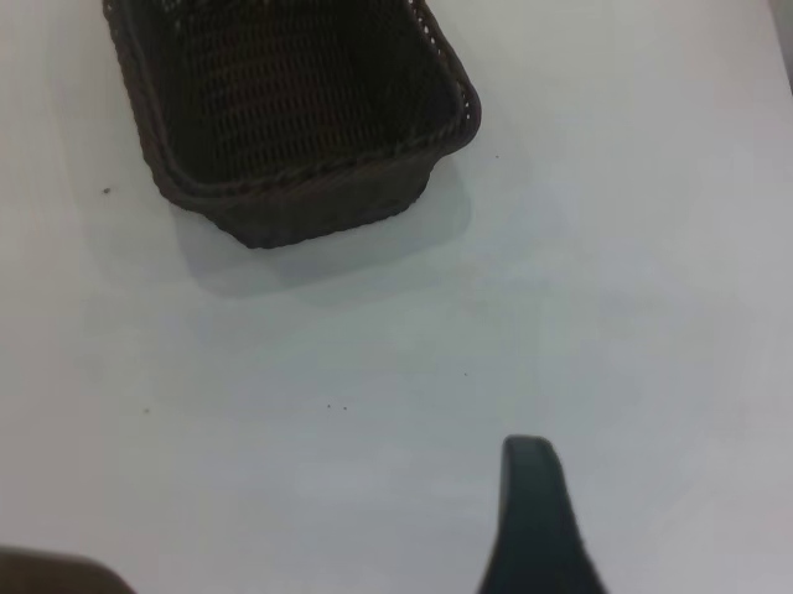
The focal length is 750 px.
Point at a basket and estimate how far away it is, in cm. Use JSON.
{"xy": [291, 111], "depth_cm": 56.6}
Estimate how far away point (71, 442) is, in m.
0.436
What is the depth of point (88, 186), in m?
0.530
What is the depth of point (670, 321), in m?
0.502
